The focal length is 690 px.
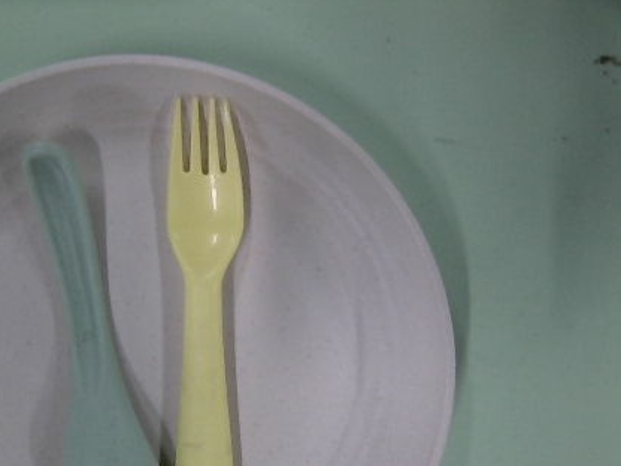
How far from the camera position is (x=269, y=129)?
0.731ft

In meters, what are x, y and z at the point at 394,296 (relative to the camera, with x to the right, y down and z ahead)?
(0.029, 0.022, 0.238)

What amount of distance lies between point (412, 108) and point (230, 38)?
0.215 ft

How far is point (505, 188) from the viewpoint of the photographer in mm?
247

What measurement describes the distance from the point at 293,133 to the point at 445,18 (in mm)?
67

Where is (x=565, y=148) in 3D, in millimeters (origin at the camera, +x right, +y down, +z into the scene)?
(87, -29, 248)

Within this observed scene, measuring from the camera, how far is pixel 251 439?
9.46 inches

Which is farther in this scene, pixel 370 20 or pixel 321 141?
pixel 370 20

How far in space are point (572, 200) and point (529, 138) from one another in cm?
2.7

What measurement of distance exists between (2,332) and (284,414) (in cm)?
10.2

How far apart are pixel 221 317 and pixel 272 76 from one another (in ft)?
0.270

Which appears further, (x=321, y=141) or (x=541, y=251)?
(x=541, y=251)

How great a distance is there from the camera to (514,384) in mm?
251

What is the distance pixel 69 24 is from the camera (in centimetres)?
22.7

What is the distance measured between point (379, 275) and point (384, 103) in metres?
0.058

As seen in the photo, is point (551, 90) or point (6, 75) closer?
point (6, 75)

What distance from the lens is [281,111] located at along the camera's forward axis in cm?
21.4

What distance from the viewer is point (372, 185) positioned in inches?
8.54

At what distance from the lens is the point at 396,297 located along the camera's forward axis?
0.782 ft

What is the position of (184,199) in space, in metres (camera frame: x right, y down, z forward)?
(-0.041, -0.011, 0.223)

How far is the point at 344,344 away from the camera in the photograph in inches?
9.51
